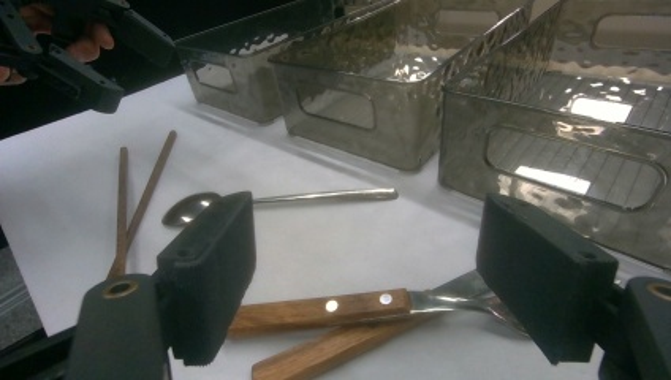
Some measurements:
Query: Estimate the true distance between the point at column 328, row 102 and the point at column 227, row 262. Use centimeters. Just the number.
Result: 24
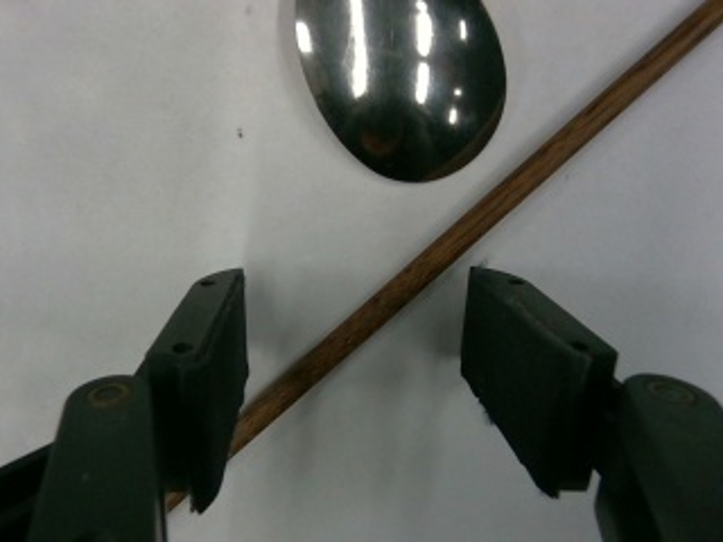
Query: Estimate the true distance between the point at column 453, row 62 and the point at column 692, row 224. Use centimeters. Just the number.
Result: 6
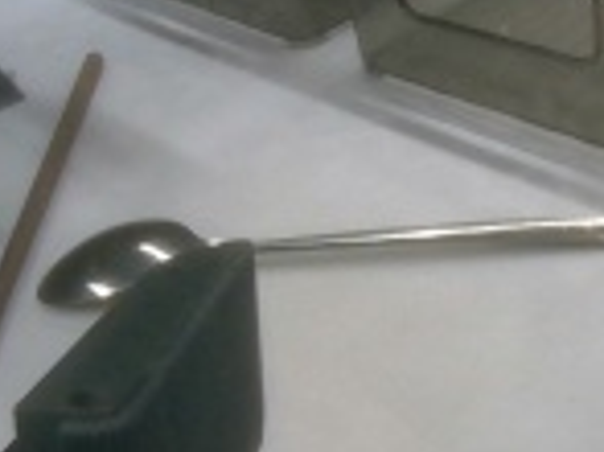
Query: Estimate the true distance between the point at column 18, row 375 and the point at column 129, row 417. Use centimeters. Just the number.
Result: 20
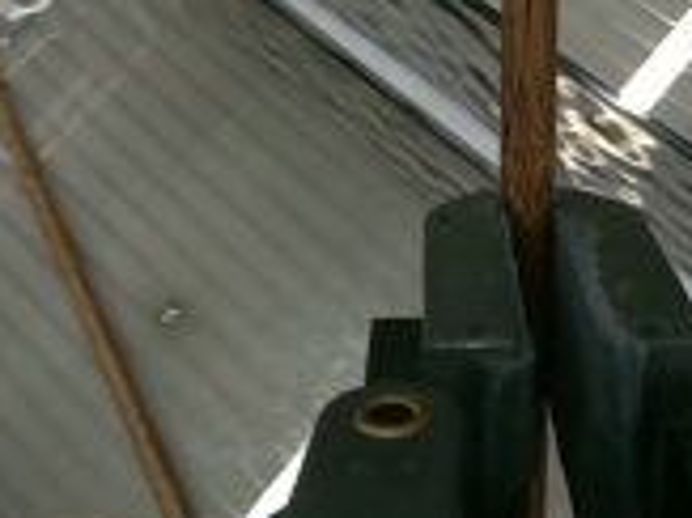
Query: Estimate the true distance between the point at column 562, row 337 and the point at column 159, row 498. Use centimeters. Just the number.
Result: 20
